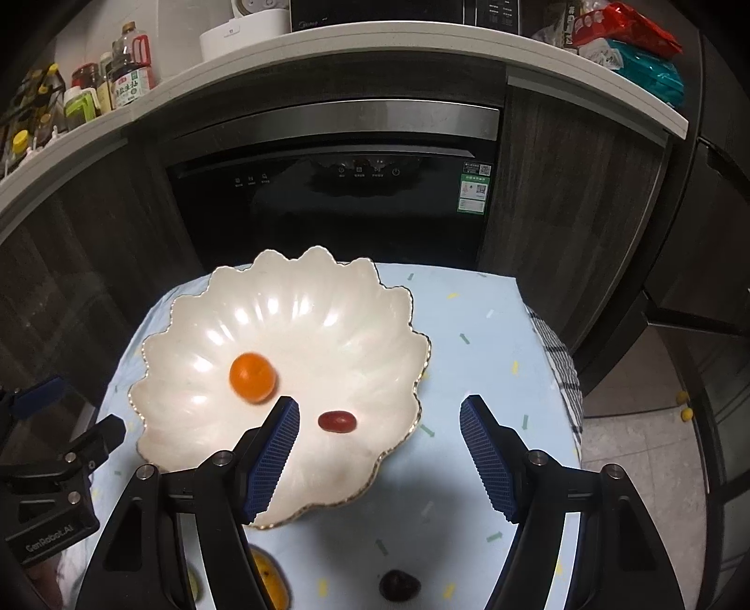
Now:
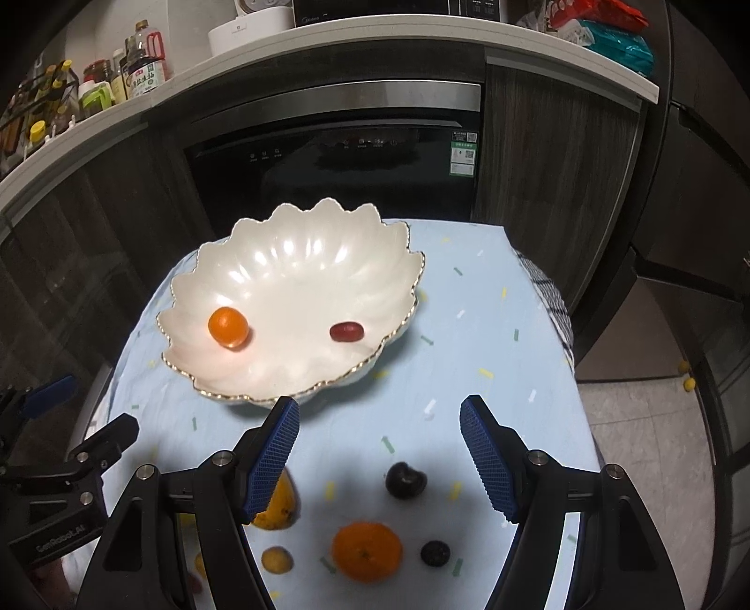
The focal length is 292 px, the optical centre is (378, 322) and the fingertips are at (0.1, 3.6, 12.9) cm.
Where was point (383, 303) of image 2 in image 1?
[380, 387]
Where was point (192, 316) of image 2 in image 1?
[167, 384]
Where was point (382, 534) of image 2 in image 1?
out of view
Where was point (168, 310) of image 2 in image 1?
[140, 382]
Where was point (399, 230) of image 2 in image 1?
[400, 297]
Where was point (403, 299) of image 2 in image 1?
[404, 388]
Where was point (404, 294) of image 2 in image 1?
[405, 382]
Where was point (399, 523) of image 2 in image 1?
out of view
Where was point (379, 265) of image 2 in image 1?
[376, 336]
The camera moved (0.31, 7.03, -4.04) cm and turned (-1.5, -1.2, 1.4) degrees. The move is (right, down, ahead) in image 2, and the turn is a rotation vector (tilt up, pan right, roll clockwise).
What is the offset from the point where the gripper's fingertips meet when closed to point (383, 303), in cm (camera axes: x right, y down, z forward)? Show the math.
Same point in image 1: (380, 387)
Lens distortion: small
Corrected for the turn = (380, 387) rotated by (1.5, 1.2, -1.4) degrees = (388, 379)
Parallax in y = 379 - 303 = 76 px
Pixels from centre = 379 - 322 = 57 px
Depth = (focal length * move down - pixels from centre * move ahead) / parallax = (292 * 7.03 - 57 * (-4.04)) / 76 = (2052.76 - (-230.28)) / 76 = 2283.04 / 76 = 30.0 cm
Right of the camera = (x - centre x) * depth / focal length = (383 - 378) * 30.0 / 292 = 0.5 cm
Down from the camera = (y - centre y) * depth / focal length = (303 - 322) * 30.0 / 292 = -2.0 cm
Offset = (right, down, depth) - fingertips = (0.5, -2.0, 30.0) - (0.1, 3.6, 12.9) = (0.4, -5.6, 17.1) cm
Between the fingers? no
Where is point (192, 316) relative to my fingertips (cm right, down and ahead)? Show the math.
Same point in image 1: (167, 384)
Lens distortion: too large to triangulate
Estimated depth ≈ 28.5 cm
Right of the camera ≈ -21.3 cm
Down from the camera ≈ -0.7 cm
Offset = (right, down, depth) - fingertips = (-21.3, -0.7, 28.5) - (0.1, 3.6, 12.9) = (-21.4, -4.3, 15.6) cm
Between the fingers? no
